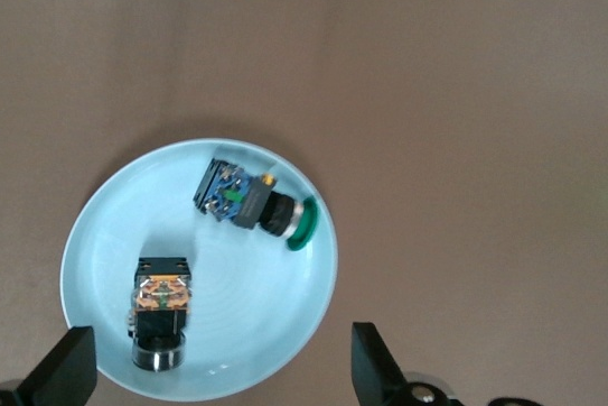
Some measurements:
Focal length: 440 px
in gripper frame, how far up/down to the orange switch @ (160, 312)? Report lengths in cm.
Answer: Down: 3.6 centimeters
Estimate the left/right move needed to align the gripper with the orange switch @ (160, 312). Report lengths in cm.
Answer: Left: 4.7 centimeters
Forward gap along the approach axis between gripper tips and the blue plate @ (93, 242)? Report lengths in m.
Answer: 0.119 meters
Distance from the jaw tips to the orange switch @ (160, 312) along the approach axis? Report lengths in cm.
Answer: 10.1 centimeters
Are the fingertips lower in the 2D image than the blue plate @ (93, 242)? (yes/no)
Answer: Yes
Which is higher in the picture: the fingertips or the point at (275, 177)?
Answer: The point at (275, 177)
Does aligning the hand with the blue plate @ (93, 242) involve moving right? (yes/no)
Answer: No
